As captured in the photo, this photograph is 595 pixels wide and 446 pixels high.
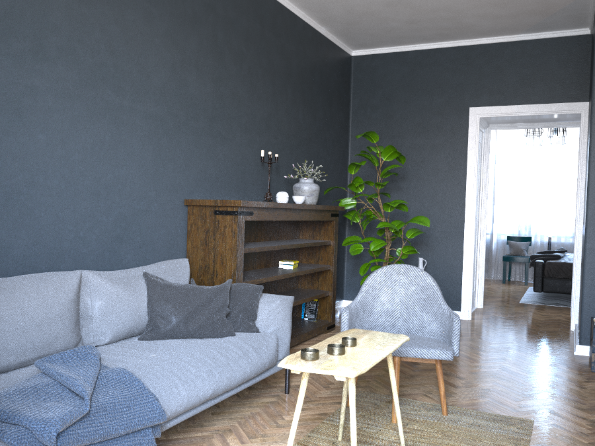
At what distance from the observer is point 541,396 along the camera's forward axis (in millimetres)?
3679

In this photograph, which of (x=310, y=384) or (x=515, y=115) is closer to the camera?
(x=310, y=384)

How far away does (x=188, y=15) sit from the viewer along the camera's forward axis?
3.98 m

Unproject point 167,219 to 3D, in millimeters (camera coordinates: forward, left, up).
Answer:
(3855, 857, 26)

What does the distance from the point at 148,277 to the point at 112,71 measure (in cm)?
121

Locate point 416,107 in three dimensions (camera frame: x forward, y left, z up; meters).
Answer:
(6.59, -1.32, 1.29)

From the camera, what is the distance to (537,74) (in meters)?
6.06

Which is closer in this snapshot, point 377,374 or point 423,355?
point 423,355

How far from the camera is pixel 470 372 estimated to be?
4.17 metres

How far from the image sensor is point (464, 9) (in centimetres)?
541

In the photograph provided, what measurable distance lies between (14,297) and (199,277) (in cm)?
166

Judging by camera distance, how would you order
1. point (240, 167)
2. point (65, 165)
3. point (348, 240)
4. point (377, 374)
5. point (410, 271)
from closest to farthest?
point (65, 165) → point (410, 271) → point (377, 374) → point (240, 167) → point (348, 240)

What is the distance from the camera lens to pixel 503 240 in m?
10.5

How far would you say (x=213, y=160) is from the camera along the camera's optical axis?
14.2 feet

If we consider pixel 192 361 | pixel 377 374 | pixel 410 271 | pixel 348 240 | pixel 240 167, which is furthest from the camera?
pixel 348 240

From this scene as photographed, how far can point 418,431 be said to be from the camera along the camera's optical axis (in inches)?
118

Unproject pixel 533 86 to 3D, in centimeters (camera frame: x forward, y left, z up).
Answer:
(607, -242, 139)

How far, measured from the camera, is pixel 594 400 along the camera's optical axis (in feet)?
11.9

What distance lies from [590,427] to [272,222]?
2.88 m

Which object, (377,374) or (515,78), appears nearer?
(377,374)

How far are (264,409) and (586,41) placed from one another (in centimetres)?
491

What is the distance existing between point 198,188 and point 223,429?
181 cm

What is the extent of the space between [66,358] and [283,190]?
334cm
